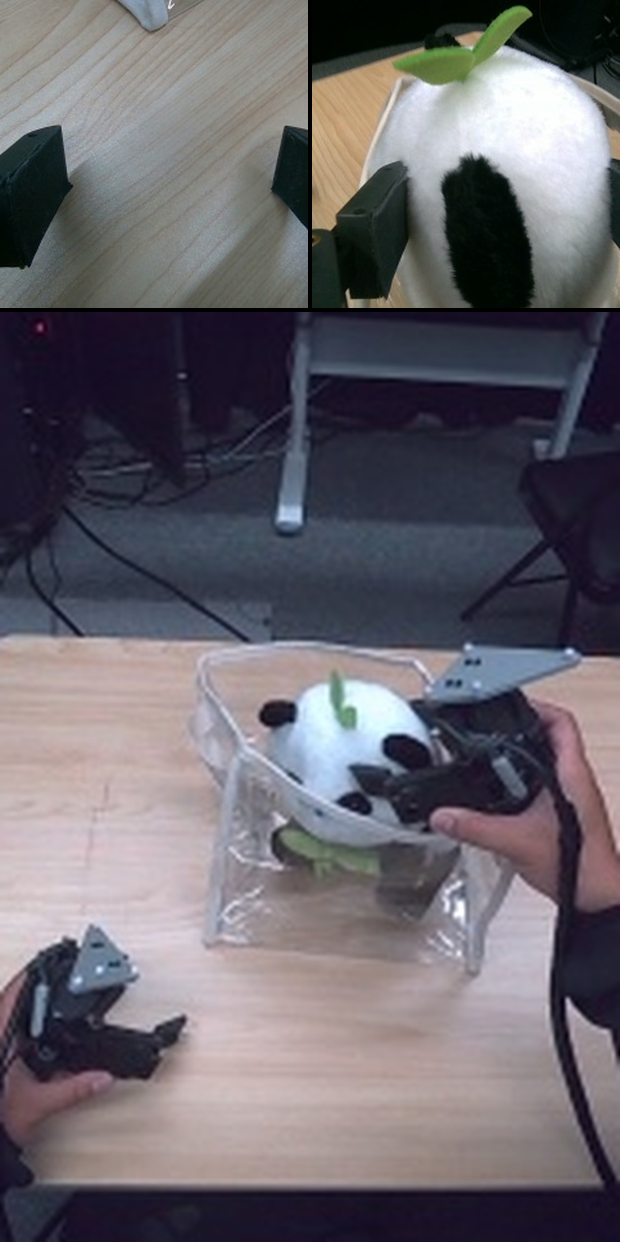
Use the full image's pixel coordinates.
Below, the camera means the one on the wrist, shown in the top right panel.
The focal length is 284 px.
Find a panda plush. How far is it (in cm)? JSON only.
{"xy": [494, 169], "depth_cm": 8.1}
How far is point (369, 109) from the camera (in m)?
0.428
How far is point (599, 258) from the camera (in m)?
0.086
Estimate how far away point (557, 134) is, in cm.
8.6
